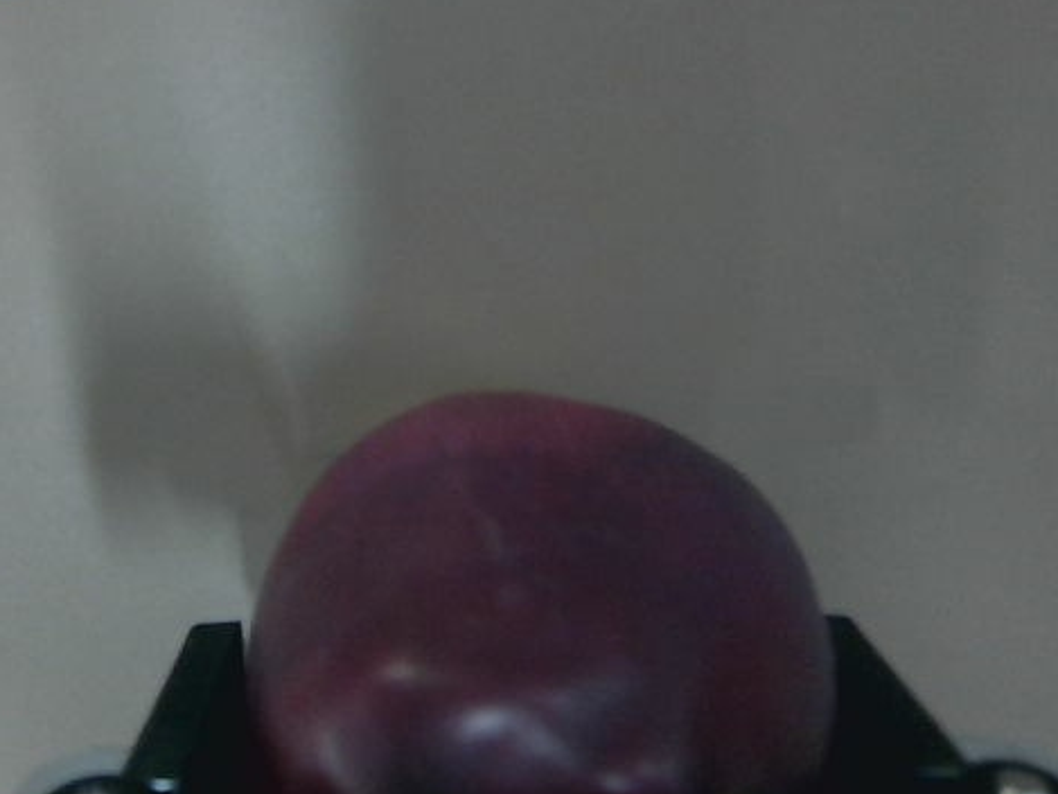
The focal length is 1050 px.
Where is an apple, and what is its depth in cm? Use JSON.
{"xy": [533, 605], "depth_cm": 12.8}
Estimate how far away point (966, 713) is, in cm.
17.4
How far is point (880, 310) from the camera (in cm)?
16.0
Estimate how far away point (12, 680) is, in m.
0.174
